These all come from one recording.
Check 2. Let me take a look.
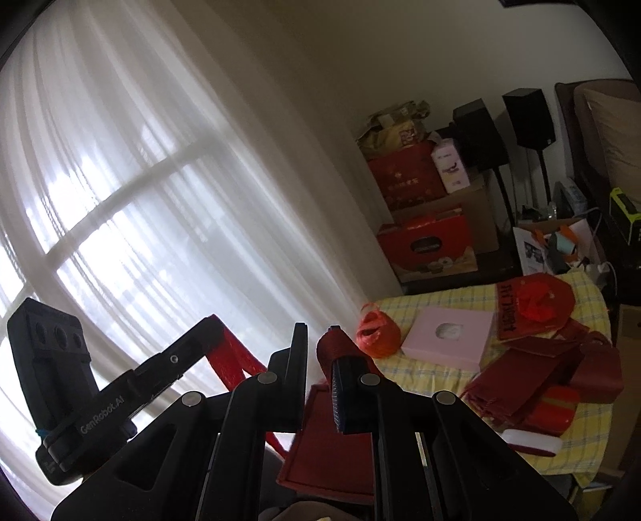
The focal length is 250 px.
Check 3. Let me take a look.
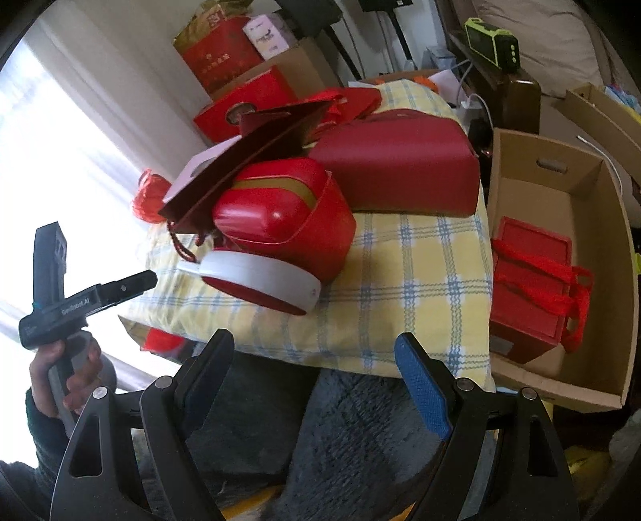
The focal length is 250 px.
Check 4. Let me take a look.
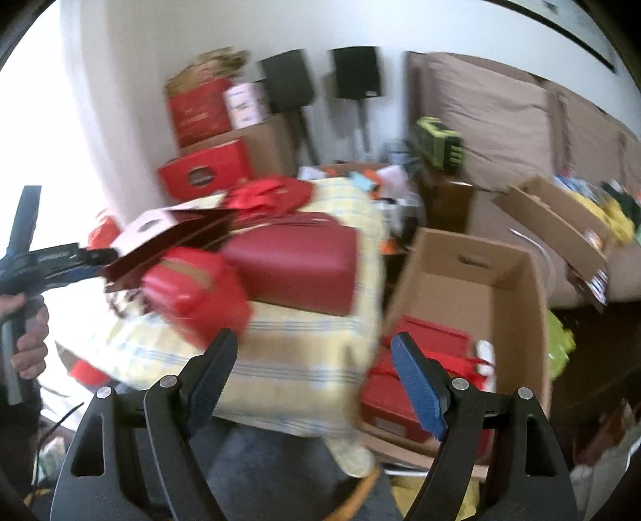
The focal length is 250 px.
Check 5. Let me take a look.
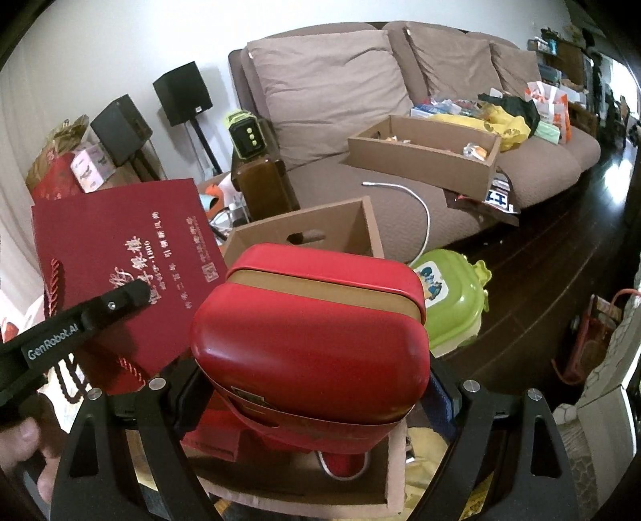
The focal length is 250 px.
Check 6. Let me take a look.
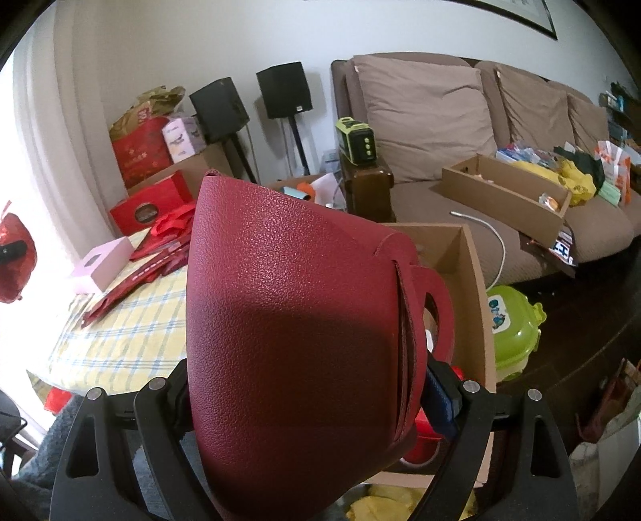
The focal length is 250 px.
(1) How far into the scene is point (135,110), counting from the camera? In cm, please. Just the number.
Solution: 59.0
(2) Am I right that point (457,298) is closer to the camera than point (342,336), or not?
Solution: No
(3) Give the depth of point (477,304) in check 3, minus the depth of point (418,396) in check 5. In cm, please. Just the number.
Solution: 6.5
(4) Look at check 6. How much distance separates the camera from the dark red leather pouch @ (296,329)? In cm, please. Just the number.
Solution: 6.1
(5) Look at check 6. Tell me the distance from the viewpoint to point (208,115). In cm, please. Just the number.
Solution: 72.0
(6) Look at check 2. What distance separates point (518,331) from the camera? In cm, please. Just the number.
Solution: 32.8
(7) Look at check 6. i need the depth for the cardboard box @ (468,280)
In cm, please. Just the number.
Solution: 30.5
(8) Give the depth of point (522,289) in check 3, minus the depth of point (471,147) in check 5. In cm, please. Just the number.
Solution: -32.4
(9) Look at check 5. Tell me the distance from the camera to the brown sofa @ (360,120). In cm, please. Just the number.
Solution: 67.9
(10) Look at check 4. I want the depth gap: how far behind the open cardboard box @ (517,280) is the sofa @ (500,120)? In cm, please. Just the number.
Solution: 17.9
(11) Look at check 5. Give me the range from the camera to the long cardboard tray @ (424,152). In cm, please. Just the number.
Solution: 45.3
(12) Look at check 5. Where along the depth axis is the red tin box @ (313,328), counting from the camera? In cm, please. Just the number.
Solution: 6.7
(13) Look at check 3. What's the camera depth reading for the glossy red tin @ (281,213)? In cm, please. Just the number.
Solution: 13.3
